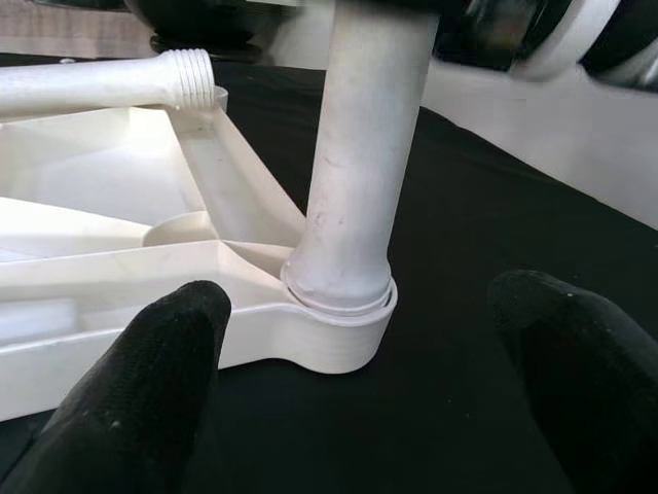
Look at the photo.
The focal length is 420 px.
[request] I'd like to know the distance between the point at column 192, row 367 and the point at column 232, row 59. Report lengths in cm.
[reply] 92.3 cm
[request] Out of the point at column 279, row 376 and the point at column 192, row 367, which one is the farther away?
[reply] The point at column 279, row 376
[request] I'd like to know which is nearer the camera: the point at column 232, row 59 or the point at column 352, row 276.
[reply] The point at column 352, row 276
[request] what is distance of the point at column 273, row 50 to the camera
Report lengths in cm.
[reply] 93.7 cm
